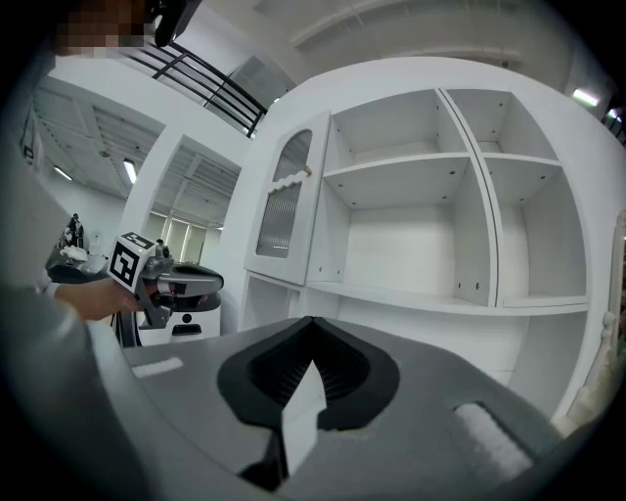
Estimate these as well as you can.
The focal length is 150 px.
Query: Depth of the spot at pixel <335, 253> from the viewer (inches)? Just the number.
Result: 19.4
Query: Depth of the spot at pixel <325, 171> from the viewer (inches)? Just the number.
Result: 16.9
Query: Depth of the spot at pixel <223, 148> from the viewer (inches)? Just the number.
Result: 50.1
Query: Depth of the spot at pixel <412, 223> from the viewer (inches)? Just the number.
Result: 17.9
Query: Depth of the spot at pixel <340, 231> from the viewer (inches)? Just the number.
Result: 20.5
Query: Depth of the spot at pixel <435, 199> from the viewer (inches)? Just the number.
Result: 15.1
